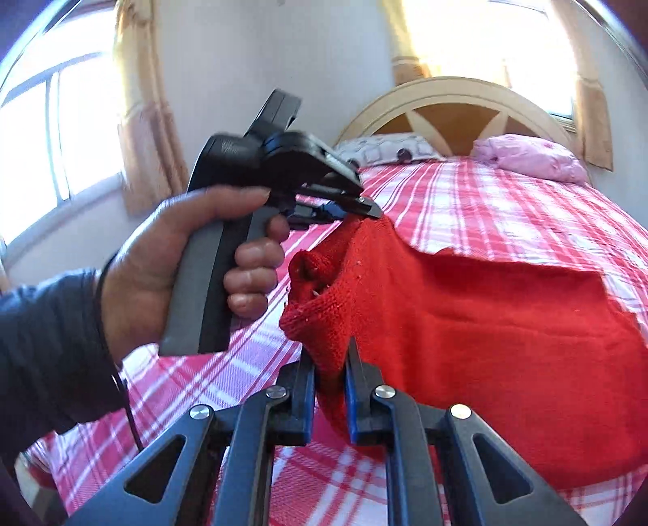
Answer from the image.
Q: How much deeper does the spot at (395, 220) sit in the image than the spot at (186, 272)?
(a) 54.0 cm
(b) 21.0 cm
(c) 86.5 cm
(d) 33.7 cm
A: d
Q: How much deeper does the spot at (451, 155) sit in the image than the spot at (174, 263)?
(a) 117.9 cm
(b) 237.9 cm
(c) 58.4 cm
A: a
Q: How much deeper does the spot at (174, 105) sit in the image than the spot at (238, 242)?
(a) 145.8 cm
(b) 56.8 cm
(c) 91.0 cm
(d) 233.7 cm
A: c
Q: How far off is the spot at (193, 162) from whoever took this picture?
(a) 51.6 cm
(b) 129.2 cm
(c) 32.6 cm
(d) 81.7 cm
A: b
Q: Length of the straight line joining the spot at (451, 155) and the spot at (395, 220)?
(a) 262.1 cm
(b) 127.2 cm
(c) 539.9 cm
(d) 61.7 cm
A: b
